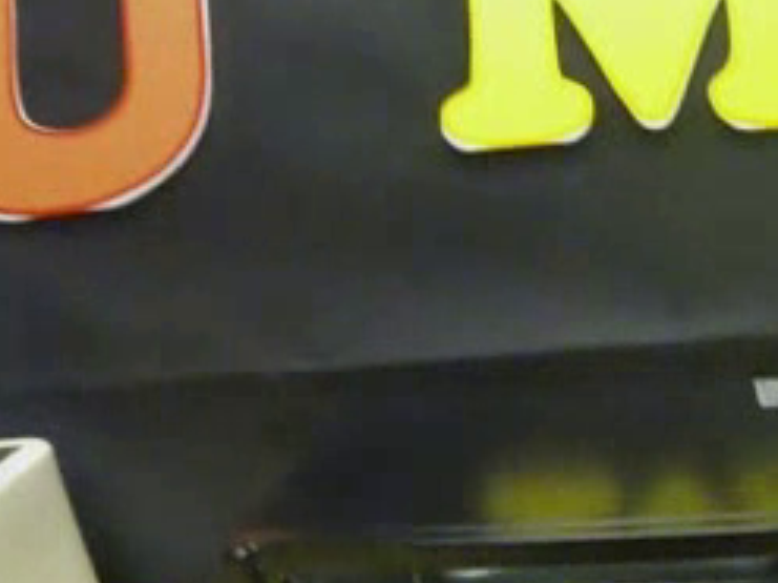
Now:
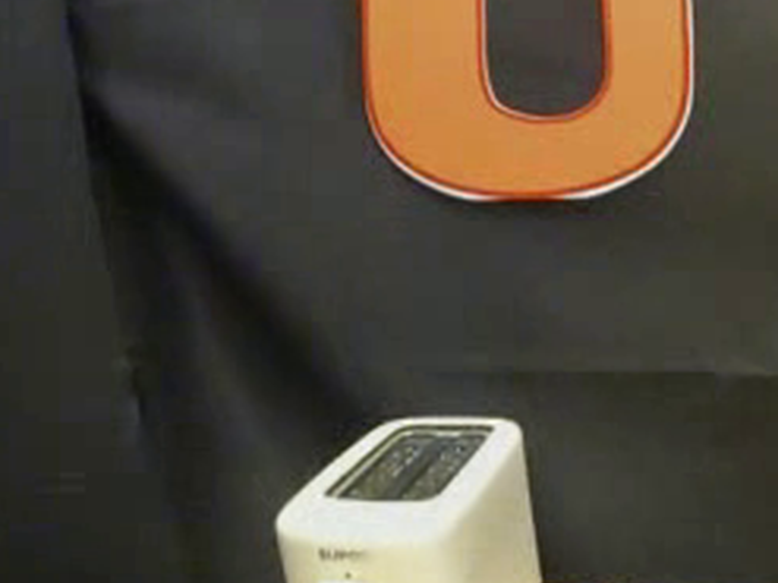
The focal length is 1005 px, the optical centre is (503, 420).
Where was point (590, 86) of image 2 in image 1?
[112, 93]
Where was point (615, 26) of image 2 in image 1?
[135, 30]
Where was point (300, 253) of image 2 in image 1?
out of view
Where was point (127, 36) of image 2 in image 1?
out of view
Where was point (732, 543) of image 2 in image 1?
hidden
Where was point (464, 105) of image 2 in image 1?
out of view
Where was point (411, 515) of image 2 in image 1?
out of view
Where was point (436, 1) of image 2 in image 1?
out of view
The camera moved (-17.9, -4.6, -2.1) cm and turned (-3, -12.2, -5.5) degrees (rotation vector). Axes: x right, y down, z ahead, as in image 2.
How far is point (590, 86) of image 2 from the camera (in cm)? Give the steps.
In image 1: (112, 93)
Lens distortion: too large to triangulate
Depth by eye ≈ 71.1 cm
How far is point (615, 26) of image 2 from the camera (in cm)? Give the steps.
In image 1: (135, 30)
Lens distortion: too large to triangulate
Depth by eye ≈ 69.4 cm
